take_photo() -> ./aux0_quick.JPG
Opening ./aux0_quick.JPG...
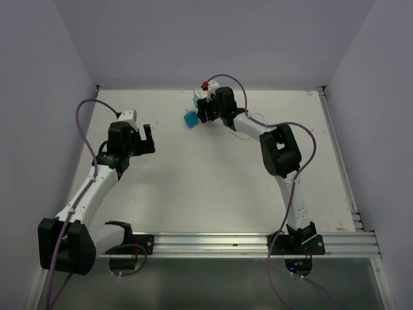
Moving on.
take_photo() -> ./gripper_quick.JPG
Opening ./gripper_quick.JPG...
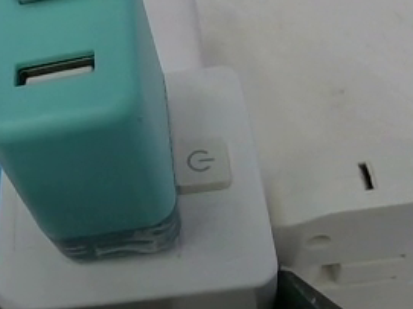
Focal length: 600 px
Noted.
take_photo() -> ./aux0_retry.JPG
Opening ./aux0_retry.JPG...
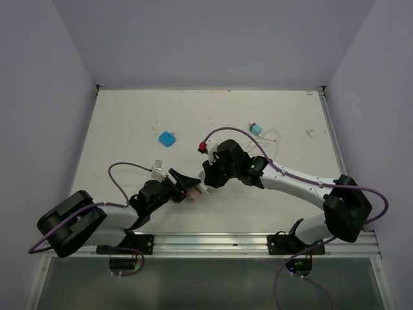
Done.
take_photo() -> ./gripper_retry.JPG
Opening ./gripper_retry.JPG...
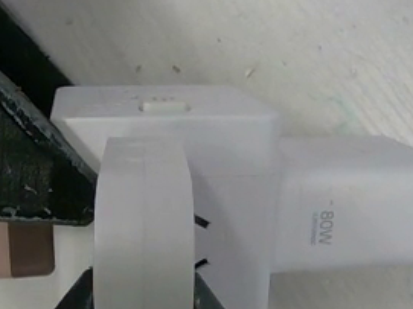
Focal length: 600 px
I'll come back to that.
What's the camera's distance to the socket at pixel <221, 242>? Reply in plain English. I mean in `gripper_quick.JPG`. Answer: Maybe 121 mm.
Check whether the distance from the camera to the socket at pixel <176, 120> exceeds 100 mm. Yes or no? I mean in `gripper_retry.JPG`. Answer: Yes.
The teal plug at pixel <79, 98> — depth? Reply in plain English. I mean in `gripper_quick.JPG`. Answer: 88 mm.
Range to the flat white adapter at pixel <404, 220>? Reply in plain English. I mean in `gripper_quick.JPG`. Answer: 136 mm from the camera.
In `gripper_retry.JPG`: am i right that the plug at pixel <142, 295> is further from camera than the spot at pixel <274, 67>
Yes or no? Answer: No.
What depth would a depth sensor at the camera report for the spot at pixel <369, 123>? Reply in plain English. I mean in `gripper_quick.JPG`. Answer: Somewhere near 211 mm.
